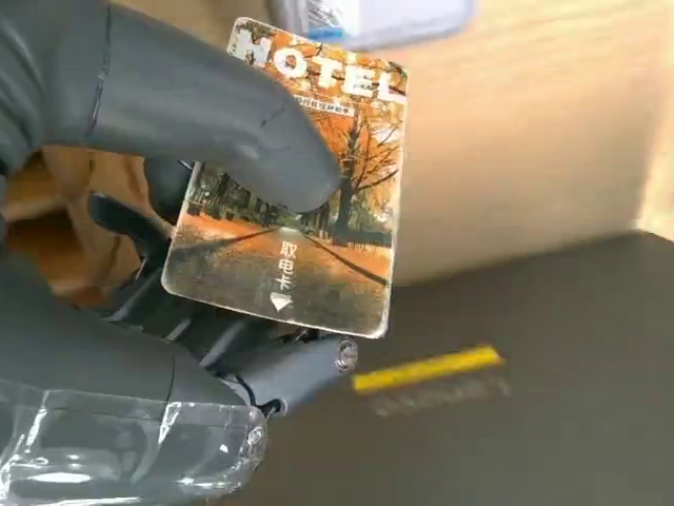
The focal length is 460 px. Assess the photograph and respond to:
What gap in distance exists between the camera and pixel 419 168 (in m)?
0.28

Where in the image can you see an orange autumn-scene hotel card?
(318, 268)

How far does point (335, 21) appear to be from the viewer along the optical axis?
21.0 cm

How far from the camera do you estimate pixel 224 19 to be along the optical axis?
8.22 inches

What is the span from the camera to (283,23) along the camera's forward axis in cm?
20.6
